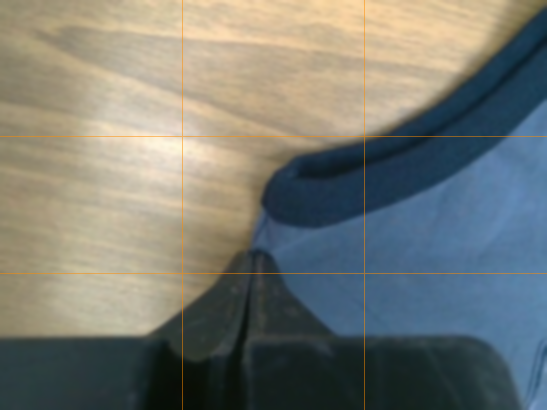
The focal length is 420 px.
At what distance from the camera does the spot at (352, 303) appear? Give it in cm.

16.0cm.

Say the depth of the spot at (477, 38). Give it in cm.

14.5cm.

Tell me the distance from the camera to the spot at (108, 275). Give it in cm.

15.0cm.

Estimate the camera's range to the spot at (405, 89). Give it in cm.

14.6cm.

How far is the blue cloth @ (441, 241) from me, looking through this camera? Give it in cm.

15.6cm.

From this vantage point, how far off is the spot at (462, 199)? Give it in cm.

15.3cm.

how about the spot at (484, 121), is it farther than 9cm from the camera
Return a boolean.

True

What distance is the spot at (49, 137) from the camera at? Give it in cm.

14.1cm.

